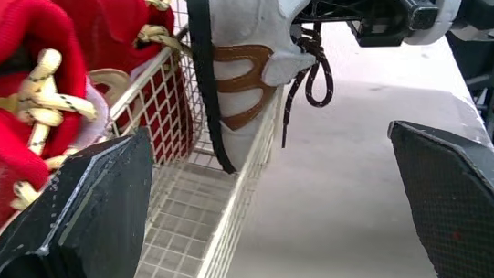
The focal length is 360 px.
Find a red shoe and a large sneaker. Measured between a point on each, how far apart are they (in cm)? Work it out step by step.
Red shoe: pixel (5, 123), depth ≈ 12.5 cm
Large sneaker: pixel (246, 0), depth ≈ 17.2 cm
Gap in the image plane ≈ 10.4 cm
Depth gap = 17.2 - 12.5 = 4.7 cm
Straight-line distance = sqrt(gap in the image plane^2 + depth gap^2) = sqrt(10.4^2 + 4.7^2) = 11.4 cm
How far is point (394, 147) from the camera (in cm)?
10.1
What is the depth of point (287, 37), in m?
0.185
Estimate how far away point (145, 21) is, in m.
0.191
